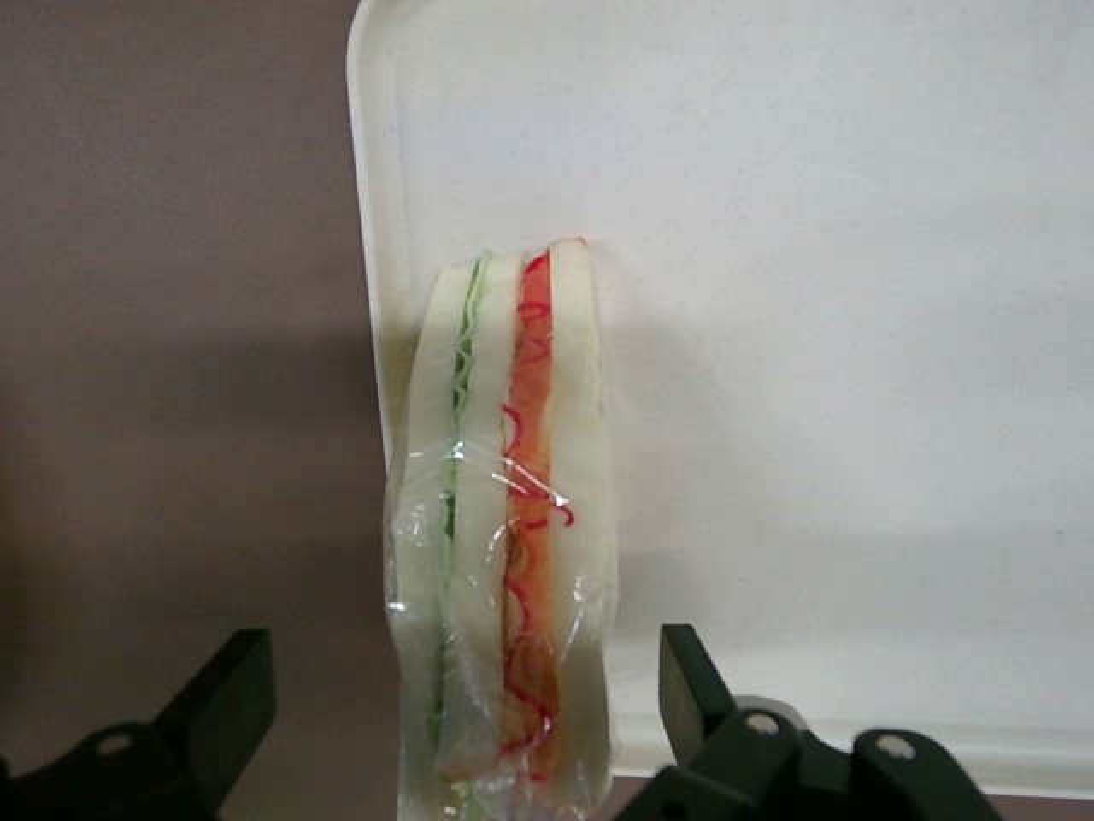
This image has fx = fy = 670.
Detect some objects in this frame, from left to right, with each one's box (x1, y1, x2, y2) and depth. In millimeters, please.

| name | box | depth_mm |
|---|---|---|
| white plastic tray | [349, 0, 1094, 795] | 196 |
| plastic wrapped sandwich | [386, 239, 617, 821] | 149 |

